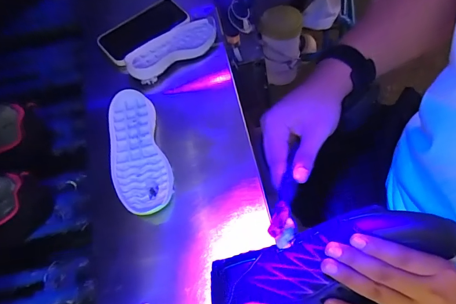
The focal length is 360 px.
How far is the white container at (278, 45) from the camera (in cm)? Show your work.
Endpoints: (280, 5), (280, 86)
Physical size ≈ 15.8 cm
Size in the image = 86 - 5 = 81 px
Depth = focal length × physical size / size in the image = 360 × 15.8 / 81 = 70.2 cm
